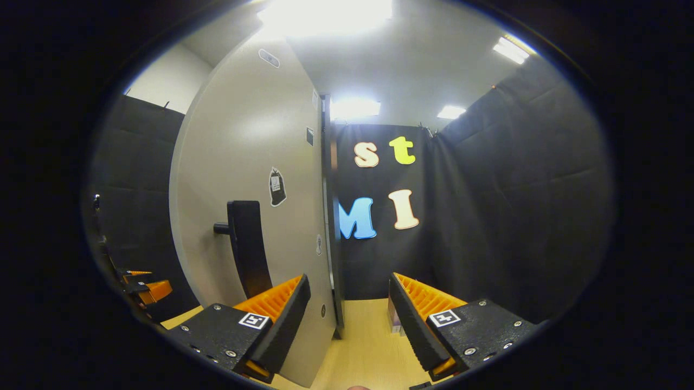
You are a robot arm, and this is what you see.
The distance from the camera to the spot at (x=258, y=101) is 0.17 m.
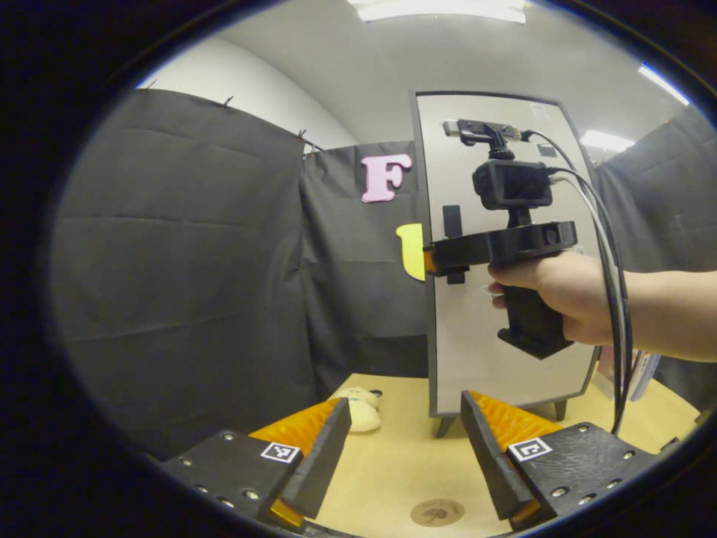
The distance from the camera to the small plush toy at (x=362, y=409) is 0.54 m.
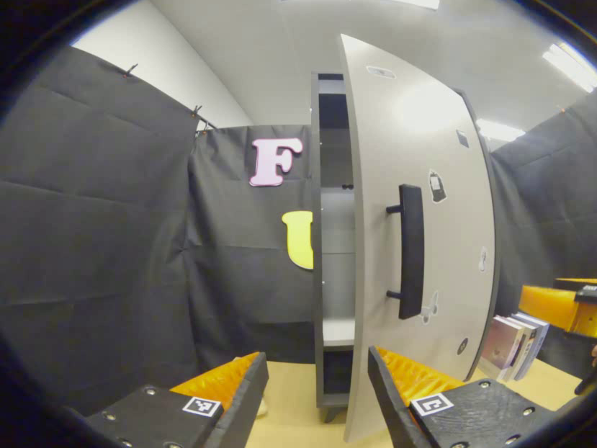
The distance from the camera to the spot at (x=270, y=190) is 1.13 m.
